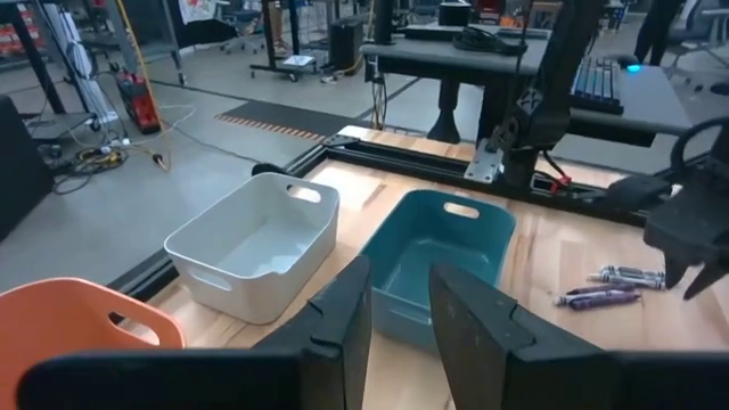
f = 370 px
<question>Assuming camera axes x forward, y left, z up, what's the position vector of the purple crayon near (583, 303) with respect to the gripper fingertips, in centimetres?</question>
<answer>(32.6, -24.7, -9.4)</answer>
